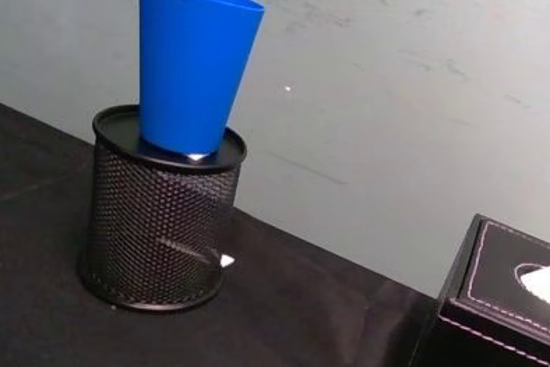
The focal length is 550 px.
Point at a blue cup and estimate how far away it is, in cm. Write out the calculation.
Pixel: (200, 27)
Endpoints: (140, 53), (239, 82)
Size in the image = √((239 − 140)² + (82 − 53)²) = 103 px
Actual size ≈ 5.1 cm
Depth = focal length × actual size / size in the image = 550 × 5.1 / 103 = 27.2 cm
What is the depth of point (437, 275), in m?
0.737
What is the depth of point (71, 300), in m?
0.314
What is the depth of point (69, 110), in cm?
84.7
